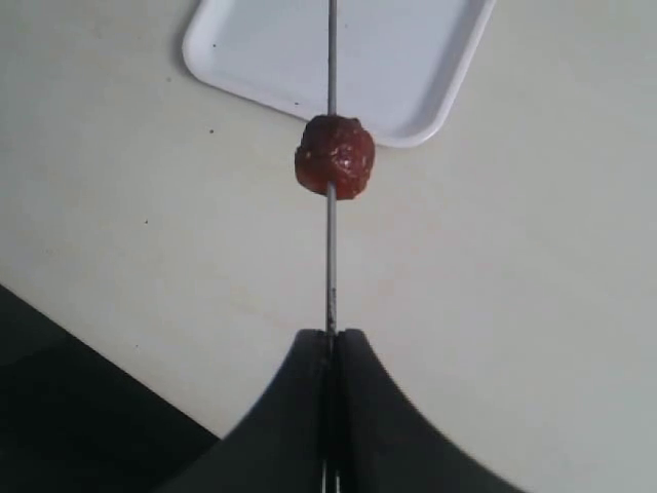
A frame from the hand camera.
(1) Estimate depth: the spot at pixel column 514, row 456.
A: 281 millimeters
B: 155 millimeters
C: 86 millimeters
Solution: A: 281 millimeters
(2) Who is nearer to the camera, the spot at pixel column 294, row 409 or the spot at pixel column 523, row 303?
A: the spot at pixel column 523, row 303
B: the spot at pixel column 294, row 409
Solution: B: the spot at pixel column 294, row 409
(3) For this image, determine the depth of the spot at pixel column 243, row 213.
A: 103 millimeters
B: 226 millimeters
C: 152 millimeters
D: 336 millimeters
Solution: D: 336 millimeters
